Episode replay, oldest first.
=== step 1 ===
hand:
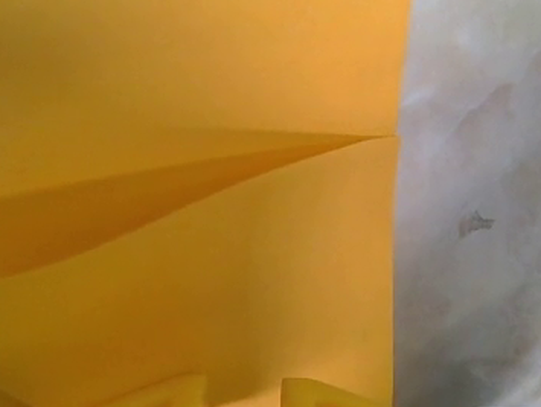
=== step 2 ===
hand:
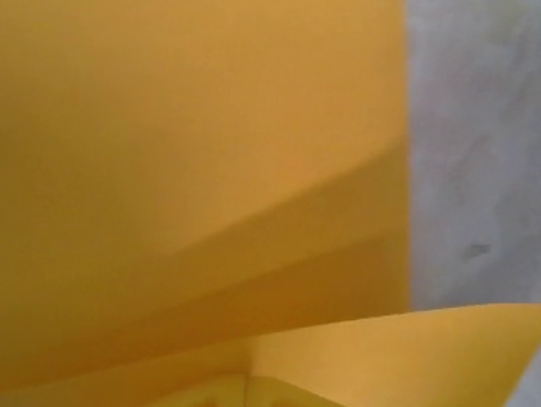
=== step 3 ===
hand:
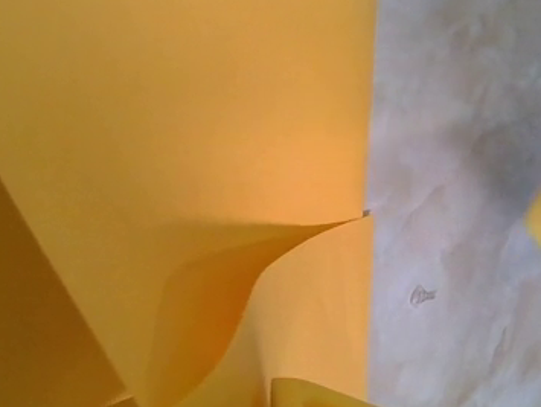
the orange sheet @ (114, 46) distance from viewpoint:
8.1cm.
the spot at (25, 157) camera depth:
7.5cm.
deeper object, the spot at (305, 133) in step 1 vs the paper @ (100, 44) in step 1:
The spot at (305, 133) in step 1.
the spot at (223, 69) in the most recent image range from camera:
9.6cm.
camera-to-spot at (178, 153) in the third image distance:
9.4cm.
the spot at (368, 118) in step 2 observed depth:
12.1cm.
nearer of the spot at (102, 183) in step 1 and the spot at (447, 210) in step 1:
The spot at (102, 183) in step 1.
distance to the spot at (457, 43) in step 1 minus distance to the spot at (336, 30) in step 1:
2.2cm.
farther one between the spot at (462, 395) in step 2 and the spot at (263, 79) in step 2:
The spot at (462, 395) in step 2.
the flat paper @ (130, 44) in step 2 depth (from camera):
8.3cm.
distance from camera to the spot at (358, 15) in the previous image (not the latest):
11.3cm.
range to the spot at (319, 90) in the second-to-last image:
11.1cm.
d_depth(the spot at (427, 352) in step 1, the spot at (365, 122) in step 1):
4.2cm.
